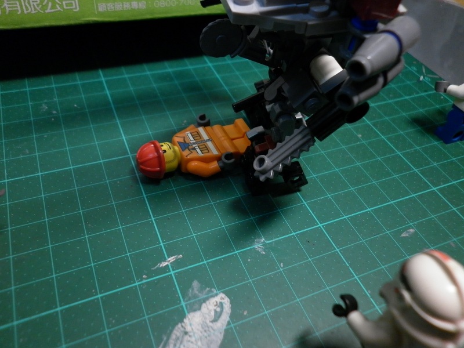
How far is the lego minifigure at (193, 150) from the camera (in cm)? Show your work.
Endpoints: (146, 177), (247, 124)
Physical span: about 4.1 cm
Span in the image = sqrt((247 - 146)^2 + (177 - 124)^2) = 114 px
Focal length: about 370 px
Depth = focal length * physical span / span in the image = 370 * 4.1 / 114 = 13.3 cm
